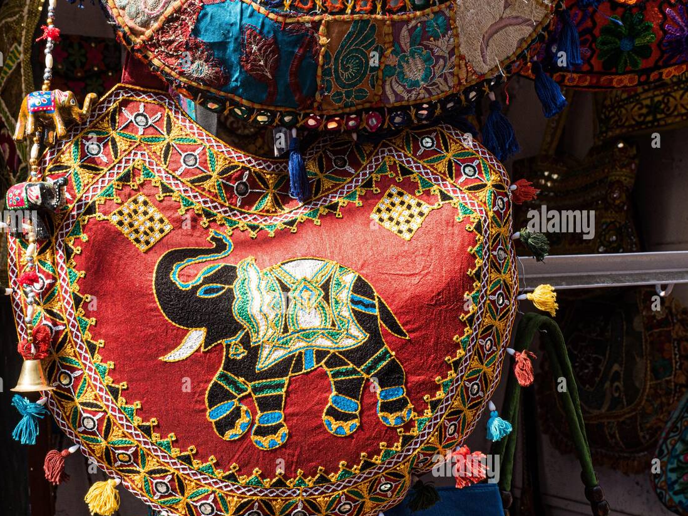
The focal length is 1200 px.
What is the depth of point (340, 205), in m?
0.953
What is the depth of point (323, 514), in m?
0.919
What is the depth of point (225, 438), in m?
0.897
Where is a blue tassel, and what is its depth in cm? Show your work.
Position in the image: (297, 173)
Edge pixels: (292, 137), (302, 202)
Size in pixels = sqrt((302 - 292)**2 + (202 - 137)**2) = 66 px
Actual size ~ 5.1 cm
Distance from the camera = focal length * actual size / size in pixels = 1200 * 5.1 / 66 = 92.7 cm
